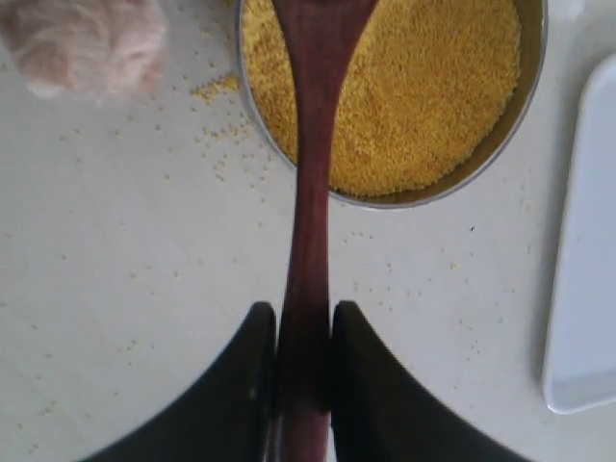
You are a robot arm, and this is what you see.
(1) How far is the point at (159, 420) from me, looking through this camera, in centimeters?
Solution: Its depth is about 6.9 centimeters.
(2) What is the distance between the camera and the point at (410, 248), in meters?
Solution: Close to 0.301 meters.
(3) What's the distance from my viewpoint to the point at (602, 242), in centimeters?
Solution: 34.8 centimeters or so.
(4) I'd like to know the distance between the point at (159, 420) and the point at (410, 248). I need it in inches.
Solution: approx 9.8 inches
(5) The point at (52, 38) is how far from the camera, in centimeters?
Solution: The camera is 12.9 centimeters from the point at (52, 38).
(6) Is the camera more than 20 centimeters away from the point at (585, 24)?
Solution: yep
